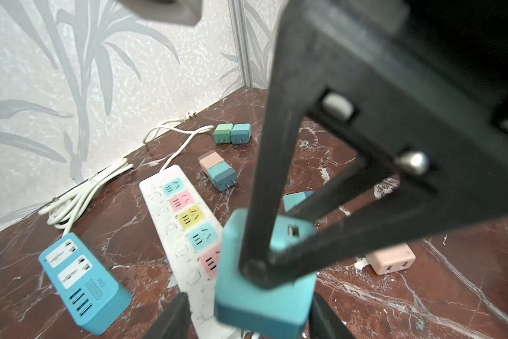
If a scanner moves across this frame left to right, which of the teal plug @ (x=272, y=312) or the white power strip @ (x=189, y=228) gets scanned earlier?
The white power strip
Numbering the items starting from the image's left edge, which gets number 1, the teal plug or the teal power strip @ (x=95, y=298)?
The teal power strip
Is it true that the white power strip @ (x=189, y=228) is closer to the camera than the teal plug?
No
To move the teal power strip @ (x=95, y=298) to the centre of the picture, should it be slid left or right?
Right
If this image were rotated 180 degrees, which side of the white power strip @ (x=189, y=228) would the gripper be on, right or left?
Left
